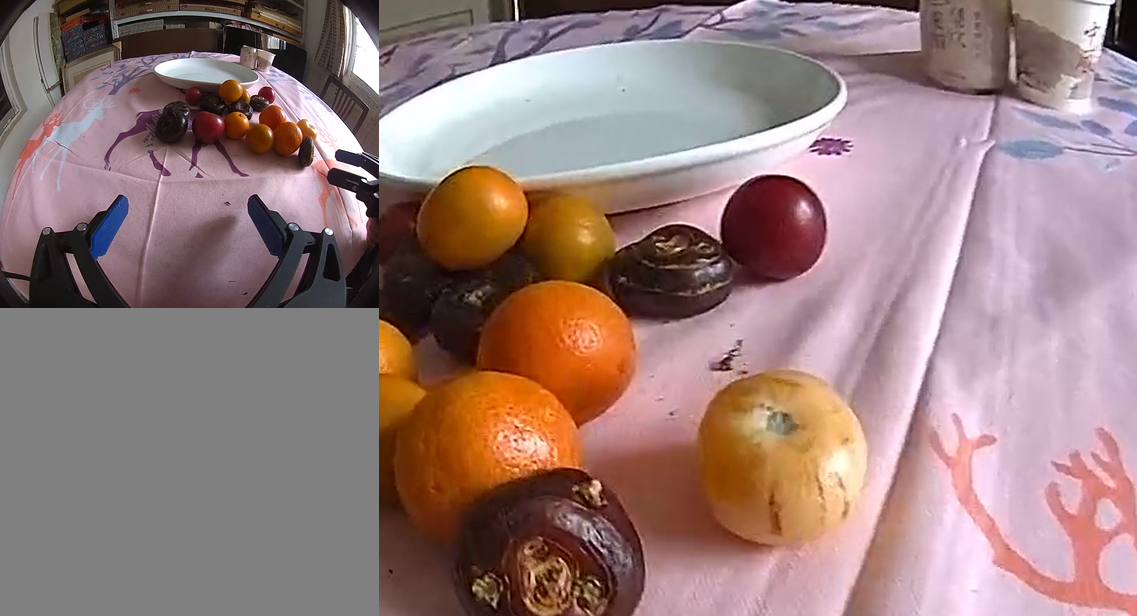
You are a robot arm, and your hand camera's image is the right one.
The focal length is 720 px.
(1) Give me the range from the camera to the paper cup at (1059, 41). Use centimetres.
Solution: Close to 42 centimetres.
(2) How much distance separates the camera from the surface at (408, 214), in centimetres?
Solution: Roughly 28 centimetres.
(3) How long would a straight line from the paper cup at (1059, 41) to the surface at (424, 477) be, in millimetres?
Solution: About 448 millimetres, straight-line.
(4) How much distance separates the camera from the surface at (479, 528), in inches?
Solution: The surface at (479, 528) sits about 5 inches away.
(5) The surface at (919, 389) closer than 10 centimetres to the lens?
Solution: No.
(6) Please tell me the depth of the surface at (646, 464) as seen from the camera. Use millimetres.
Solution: Roughly 193 millimetres from the viewpoint.
